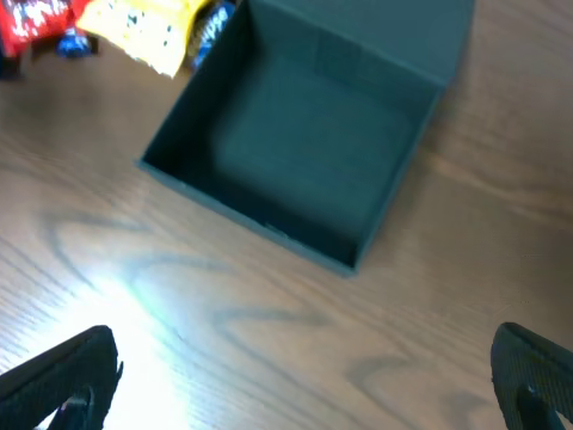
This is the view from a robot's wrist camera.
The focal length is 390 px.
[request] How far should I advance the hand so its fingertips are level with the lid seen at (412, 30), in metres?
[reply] 0.329
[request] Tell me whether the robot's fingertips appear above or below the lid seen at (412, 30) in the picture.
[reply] below
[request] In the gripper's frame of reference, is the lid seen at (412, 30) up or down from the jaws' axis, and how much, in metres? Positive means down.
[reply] -0.077
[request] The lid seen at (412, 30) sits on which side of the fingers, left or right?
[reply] right
